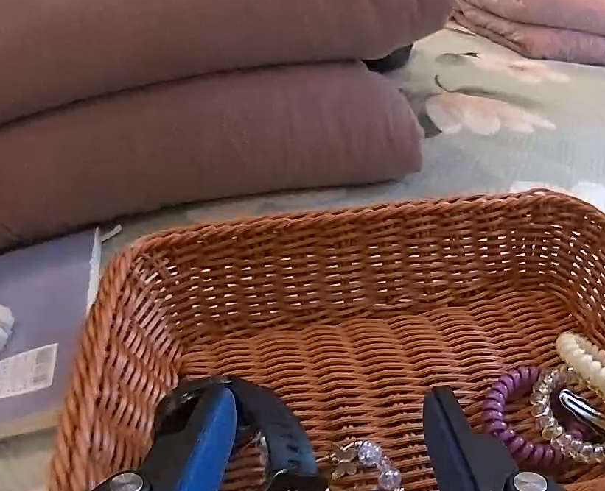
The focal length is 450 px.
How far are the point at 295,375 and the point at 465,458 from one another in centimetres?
14.3

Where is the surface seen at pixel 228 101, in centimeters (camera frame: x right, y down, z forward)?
(-5.8, -11.2, 33.9)

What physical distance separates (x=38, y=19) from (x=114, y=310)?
24.4cm

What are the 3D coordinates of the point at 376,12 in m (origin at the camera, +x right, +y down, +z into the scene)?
(0.057, -0.192, 0.335)

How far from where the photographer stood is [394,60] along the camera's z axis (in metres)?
0.73

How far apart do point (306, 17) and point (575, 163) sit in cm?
32.6

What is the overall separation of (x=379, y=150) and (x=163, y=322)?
0.23 meters

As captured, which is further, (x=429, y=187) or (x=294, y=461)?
(x=429, y=187)

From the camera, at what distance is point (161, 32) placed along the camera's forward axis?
300mm

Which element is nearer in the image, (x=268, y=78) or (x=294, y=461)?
(x=294, y=461)

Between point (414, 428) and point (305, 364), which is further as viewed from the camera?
point (305, 364)

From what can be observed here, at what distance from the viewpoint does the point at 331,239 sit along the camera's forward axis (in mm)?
245

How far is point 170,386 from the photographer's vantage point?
0.22 m

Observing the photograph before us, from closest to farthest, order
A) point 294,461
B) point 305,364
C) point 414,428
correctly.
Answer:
1. point 294,461
2. point 414,428
3. point 305,364

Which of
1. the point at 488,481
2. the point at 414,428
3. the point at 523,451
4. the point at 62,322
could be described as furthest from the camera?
the point at 62,322

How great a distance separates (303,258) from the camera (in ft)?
0.81

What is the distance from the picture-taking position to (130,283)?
0.722ft

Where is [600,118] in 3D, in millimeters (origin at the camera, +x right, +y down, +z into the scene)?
(441, -200, 557)

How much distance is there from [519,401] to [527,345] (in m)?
0.05

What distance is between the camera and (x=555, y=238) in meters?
0.25

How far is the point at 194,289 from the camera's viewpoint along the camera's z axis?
0.808ft

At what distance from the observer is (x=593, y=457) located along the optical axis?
14.9 centimetres

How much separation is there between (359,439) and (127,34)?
0.31 meters
